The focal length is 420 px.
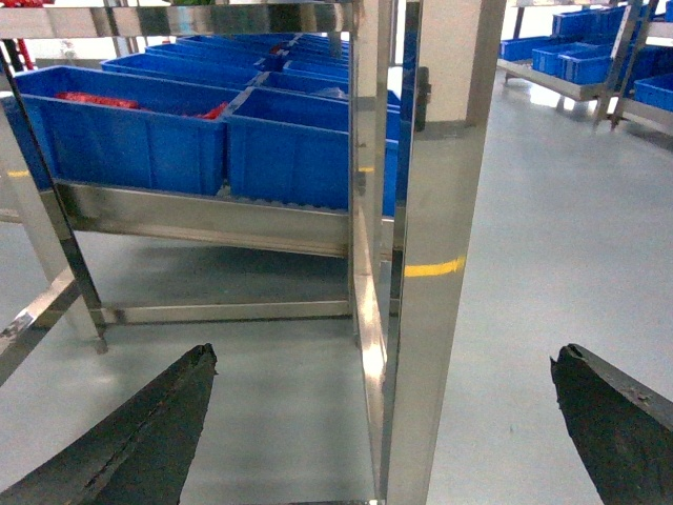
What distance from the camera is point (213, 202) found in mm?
872

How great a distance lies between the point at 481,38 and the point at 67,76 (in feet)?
3.869

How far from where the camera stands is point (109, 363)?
89.7 cm

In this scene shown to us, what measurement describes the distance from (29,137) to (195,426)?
0.811 metres

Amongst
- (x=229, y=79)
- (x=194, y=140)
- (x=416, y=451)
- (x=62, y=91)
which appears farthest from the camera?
(x=229, y=79)

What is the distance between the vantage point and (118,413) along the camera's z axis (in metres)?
0.078

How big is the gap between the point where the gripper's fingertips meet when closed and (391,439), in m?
0.262

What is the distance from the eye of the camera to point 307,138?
2.810 feet

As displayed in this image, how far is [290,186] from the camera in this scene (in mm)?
916

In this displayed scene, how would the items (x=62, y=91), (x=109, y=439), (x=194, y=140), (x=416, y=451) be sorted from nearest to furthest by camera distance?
1. (x=109, y=439)
2. (x=416, y=451)
3. (x=194, y=140)
4. (x=62, y=91)

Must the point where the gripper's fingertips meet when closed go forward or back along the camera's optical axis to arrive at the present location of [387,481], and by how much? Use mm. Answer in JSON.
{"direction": "forward", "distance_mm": 264}

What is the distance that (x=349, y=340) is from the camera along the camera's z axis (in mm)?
967

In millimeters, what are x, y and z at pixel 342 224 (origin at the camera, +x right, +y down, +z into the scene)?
(-2, -81, 917)

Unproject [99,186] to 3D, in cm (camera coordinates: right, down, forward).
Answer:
(-49.1, -15.2, 84.4)

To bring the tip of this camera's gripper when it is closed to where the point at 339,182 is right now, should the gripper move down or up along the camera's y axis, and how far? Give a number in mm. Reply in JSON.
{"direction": "up", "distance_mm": 196}

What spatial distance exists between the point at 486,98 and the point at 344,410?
0.702 m

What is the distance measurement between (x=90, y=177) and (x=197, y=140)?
245 millimetres

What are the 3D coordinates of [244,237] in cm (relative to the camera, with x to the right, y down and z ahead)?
(-21.6, -5.4, 92.5)

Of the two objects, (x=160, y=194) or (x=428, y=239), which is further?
(x=160, y=194)

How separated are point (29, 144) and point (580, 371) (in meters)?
0.860

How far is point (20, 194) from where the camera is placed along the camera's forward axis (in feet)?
2.349

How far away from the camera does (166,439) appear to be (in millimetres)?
82

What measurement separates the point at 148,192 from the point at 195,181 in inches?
3.71

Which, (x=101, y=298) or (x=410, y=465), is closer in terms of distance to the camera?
(x=410, y=465)

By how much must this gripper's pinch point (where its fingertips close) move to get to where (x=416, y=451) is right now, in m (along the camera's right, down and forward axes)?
(0.051, 0.133, 0.242)

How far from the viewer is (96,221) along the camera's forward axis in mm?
884

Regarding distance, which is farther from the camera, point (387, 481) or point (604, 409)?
point (387, 481)
